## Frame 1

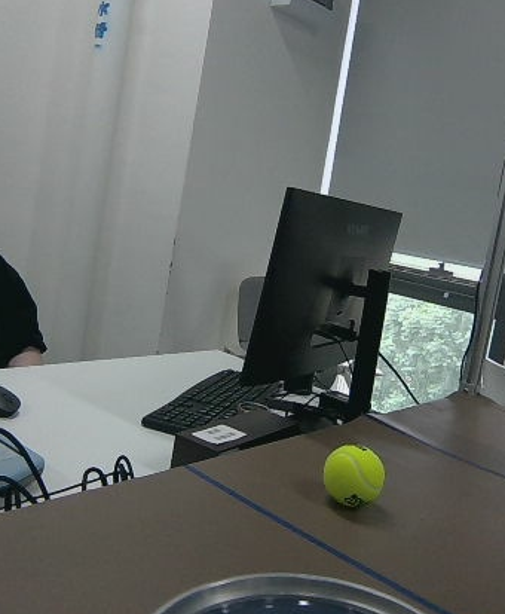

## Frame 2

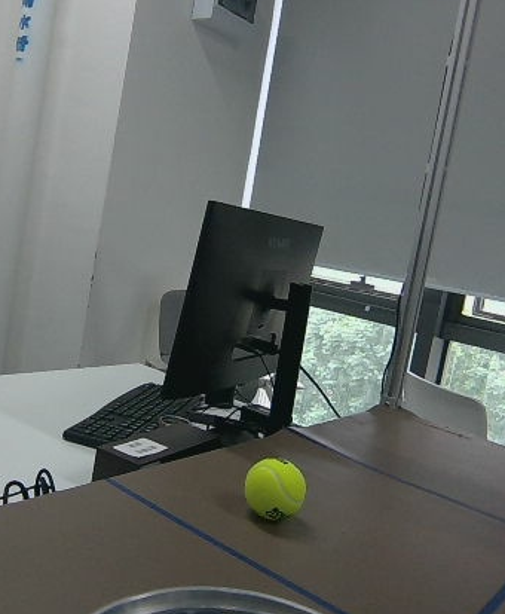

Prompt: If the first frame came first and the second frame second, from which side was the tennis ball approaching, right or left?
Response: right

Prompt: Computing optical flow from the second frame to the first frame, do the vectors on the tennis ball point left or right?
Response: right

